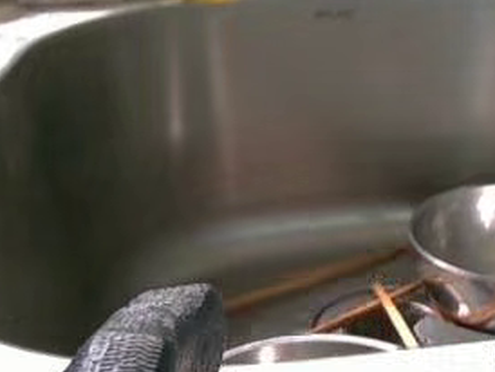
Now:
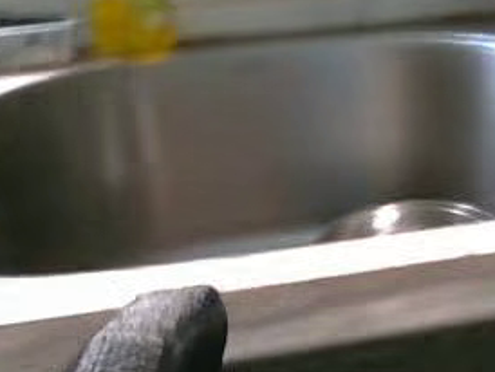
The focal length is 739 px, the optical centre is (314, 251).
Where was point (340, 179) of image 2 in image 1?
[431, 152]
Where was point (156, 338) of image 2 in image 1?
on the gripper
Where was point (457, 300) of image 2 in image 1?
out of view
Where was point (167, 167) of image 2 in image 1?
[232, 129]
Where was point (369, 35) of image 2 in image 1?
out of view
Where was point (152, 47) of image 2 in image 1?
out of view
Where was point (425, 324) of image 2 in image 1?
out of view
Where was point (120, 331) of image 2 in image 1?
on the gripper
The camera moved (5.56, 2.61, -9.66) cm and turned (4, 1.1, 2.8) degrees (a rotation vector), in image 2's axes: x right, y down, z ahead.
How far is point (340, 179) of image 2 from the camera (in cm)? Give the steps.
Match in image 1: (431, 152)
Lens distortion: small
Without the rotation = (431, 152) rotated by (-4, -1.1, -2.8) degrees = (412, 199)
Disparity in x = 412 - 340 = 72 px
Pixels from centre = 412 - 314 = 98 px
Depth = (focal length * move right - pixels from centre * move ahead) / disparity = (739 * 5.56 - 98 * (-9.66)) / 72 = (4108.84 - (-946.68)) / 72 = 5055.52 / 72 = 70.2 cm
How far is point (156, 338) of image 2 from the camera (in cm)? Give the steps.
Match in image 1: it moves with the camera, so can't triangulate
Depth by eye ~ 7.9 cm
